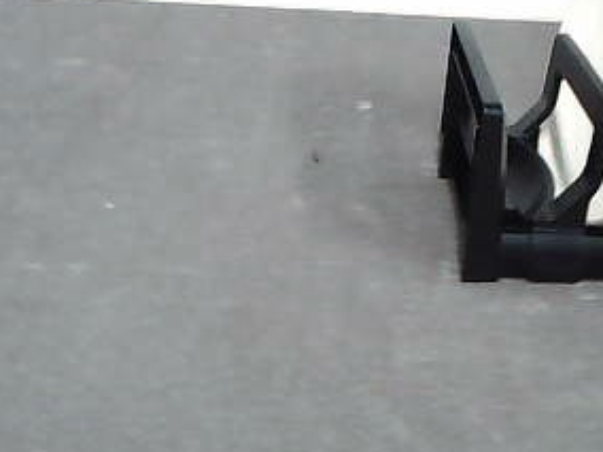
Q: between the point at (x=260, y=245) and the point at (x=149, y=96) which is further from camera
A: The point at (x=149, y=96) is farther.
Q: What's the 3D distance the point at (x=149, y=96) to the point at (x=260, y=245)? Roughly is fine.
A: ~7 inches
Q: what is distance of the point at (x=572, y=124) to the camera
Roughly is fine.
A: That's 20 inches.
Q: Estimate depth: the point at (x=45, y=240). Roughly is fine.
A: 17 inches from the camera.
Q: If I'm looking through this camera, how far away is the point at (x=35, y=128)? Roughly is fine.
A: I'd say 21 inches.
